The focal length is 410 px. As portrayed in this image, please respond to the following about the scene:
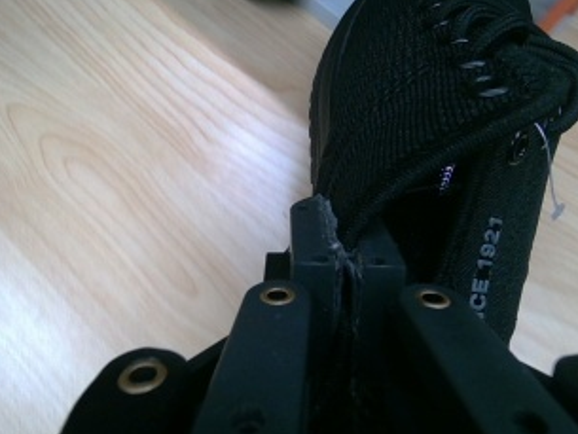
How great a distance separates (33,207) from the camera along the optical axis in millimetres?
210

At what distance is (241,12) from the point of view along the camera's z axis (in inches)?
10.98

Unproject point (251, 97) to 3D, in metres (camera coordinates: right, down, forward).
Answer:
(-0.023, -0.072, 0.250)

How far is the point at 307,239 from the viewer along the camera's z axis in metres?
0.09

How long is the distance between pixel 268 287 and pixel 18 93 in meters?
0.23

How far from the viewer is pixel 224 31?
10.66 inches

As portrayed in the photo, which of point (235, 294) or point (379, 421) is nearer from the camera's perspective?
point (379, 421)

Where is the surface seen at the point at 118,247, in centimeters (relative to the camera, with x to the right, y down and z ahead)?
(-8.4, 1.5, 20.6)

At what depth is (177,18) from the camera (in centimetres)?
27.2

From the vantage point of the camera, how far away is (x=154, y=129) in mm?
235

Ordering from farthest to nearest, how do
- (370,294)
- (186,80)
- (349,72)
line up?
(186,80), (349,72), (370,294)

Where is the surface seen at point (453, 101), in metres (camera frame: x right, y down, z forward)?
(0.037, -0.026, 0.092)

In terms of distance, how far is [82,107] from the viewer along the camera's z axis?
238 millimetres

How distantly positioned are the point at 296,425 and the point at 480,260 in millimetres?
69

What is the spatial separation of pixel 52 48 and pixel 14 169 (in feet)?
0.28

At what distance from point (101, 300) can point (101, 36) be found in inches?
6.65

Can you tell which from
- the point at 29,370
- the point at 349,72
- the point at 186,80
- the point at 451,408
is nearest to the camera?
the point at 451,408

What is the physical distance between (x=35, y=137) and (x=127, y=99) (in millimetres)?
54

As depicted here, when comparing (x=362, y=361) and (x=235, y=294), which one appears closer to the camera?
(x=362, y=361)

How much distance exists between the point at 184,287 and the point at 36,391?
0.07 meters

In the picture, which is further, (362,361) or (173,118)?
(173,118)

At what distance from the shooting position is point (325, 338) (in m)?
0.08

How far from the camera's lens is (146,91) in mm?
246
